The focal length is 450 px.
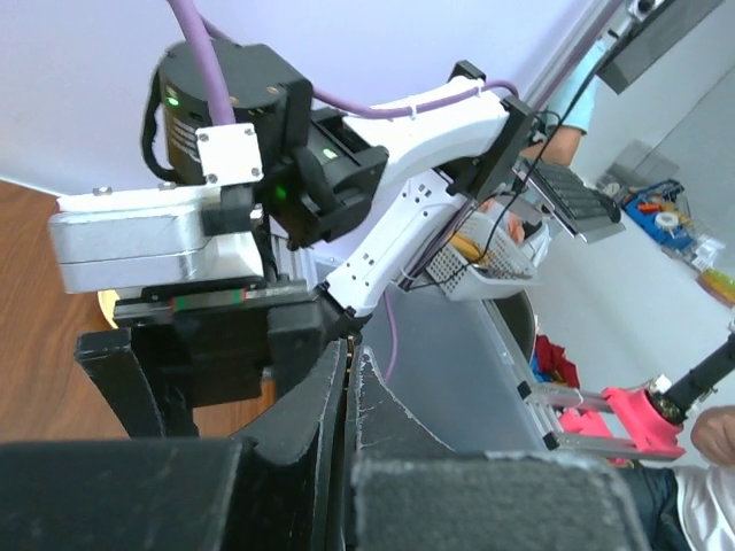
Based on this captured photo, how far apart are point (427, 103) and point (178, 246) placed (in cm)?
29.6

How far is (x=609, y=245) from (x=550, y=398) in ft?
5.640

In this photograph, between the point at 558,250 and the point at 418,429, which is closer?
the point at 418,429

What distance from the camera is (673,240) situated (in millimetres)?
2224

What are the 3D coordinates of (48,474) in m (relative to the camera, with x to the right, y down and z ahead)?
(-0.023, 0.014, 0.031)

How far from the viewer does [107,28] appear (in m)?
0.581

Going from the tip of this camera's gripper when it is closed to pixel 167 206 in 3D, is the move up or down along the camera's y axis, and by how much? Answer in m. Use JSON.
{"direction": "up", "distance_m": 0.048}

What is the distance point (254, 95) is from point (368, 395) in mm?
163

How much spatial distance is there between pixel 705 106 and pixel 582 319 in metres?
1.231

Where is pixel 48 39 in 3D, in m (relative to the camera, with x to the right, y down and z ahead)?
(-0.424, -0.311, 0.575)

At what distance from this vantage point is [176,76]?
0.192m

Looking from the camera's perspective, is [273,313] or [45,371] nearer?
[273,313]

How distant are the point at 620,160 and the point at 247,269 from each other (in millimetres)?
2780

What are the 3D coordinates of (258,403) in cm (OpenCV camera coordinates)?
(-14.9, 16.0, 57.5)

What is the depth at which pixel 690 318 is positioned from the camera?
2032 mm

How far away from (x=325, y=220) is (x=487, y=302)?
89.5 centimetres

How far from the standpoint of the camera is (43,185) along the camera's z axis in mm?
688

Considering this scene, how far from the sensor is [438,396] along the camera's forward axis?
77.3cm

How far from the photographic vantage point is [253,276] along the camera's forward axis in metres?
0.195

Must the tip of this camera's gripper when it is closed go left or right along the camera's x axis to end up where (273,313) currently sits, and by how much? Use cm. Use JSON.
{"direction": "left", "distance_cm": 3.4}

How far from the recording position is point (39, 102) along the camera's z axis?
619mm

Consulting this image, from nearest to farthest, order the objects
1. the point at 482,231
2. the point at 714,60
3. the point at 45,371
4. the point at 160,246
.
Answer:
1. the point at 160,246
2. the point at 45,371
3. the point at 482,231
4. the point at 714,60

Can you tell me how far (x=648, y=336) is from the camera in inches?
84.61

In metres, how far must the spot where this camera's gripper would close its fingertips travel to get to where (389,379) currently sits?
0.609

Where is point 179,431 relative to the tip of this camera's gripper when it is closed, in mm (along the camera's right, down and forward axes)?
(-88, 50, 71)

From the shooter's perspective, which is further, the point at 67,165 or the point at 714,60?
the point at 714,60

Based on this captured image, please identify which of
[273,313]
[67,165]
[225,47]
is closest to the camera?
[273,313]
